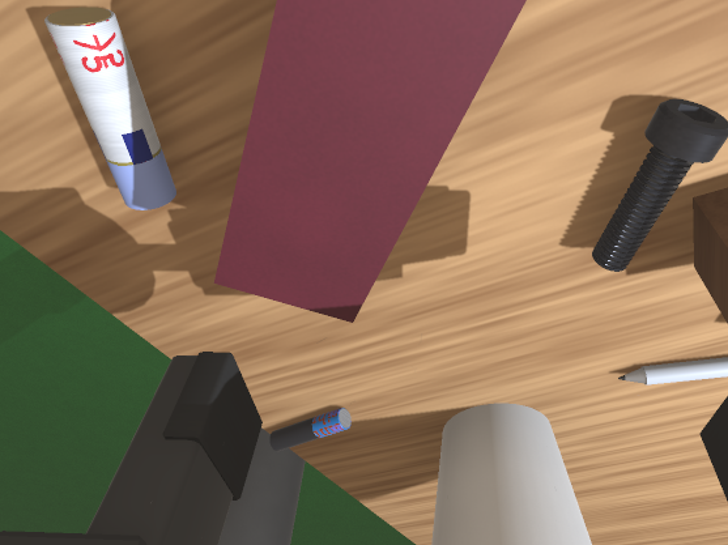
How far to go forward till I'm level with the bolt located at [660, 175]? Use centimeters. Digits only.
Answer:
5.9
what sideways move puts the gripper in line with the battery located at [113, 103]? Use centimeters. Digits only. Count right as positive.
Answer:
-9.0
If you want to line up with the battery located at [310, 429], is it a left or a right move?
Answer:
left
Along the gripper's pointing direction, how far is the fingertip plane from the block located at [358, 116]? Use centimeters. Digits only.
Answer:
2.0
